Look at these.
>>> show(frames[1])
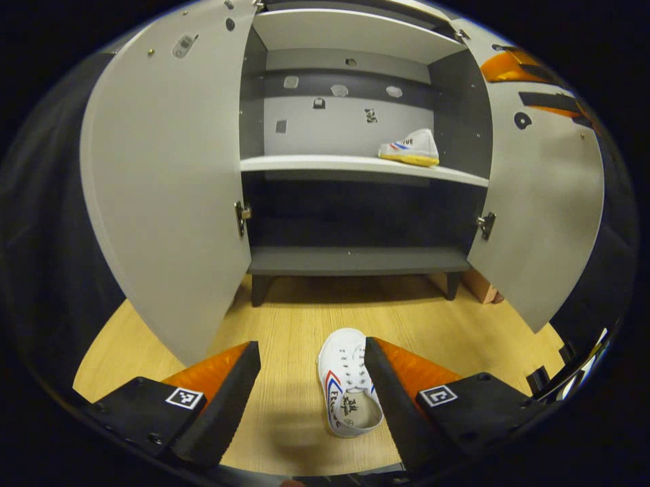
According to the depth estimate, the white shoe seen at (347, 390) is 24.2 centimeters from the camera.
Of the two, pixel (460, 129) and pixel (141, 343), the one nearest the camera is pixel (141, 343).
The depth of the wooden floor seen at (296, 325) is 41.1 centimeters.
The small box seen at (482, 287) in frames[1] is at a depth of 46.8 centimeters.
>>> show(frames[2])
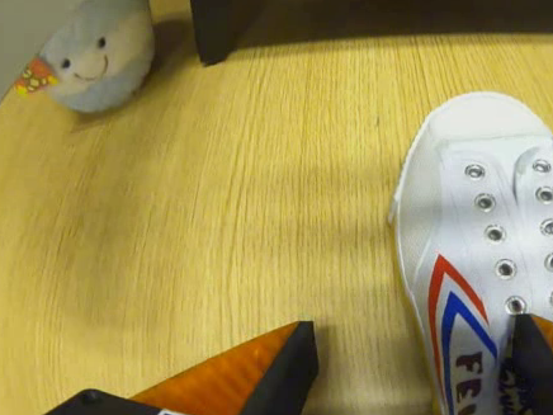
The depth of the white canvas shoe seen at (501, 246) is 14.3 centimeters.
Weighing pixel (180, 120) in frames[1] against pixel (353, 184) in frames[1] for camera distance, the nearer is pixel (180, 120) in frames[1].
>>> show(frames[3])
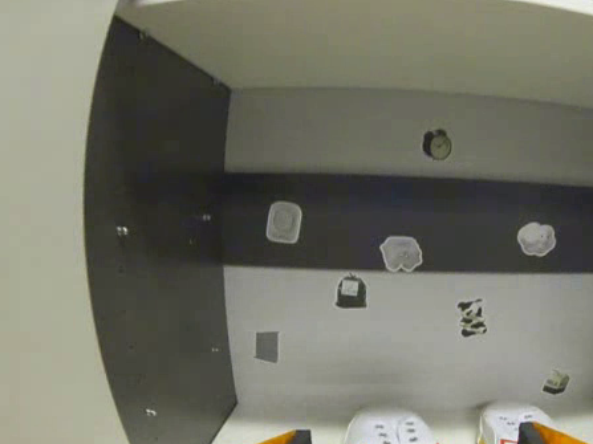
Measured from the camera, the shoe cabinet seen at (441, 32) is 29.3 centimeters away.
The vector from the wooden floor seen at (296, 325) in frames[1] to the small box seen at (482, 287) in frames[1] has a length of 49.7 centimeters.
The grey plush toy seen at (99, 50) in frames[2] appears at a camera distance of 25.6 centimeters.
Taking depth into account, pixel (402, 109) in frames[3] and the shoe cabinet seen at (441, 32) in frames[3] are 19.3 centimeters apart.
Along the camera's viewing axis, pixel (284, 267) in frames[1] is 40.4 centimeters out.
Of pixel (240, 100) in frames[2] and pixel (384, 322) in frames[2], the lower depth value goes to pixel (384, 322) in frames[2].
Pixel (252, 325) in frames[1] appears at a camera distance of 39.5 centimeters.
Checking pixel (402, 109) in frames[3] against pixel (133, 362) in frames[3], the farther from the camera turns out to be pixel (402, 109) in frames[3].
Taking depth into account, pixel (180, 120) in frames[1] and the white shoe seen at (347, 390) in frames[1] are 43.2 centimeters apart.
